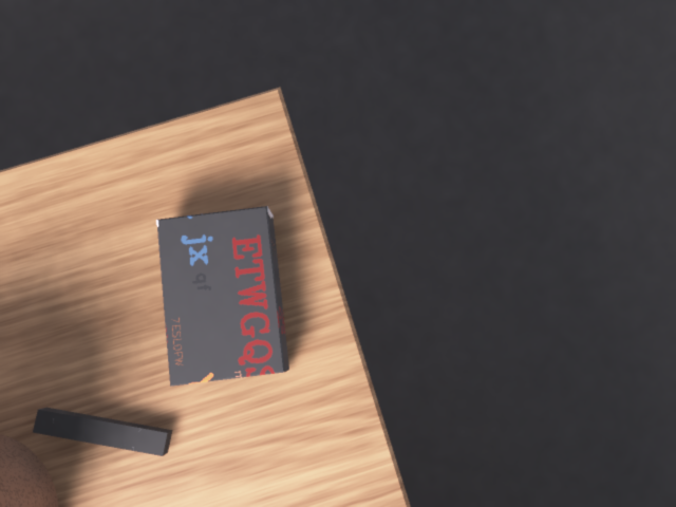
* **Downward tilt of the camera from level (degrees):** 82 deg
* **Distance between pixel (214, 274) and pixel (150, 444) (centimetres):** 9.0 centimeters
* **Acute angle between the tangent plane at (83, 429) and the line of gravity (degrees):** 90 deg
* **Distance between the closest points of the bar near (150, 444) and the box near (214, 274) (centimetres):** 2.4 centimeters
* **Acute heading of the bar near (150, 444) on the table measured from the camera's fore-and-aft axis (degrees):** 75 deg
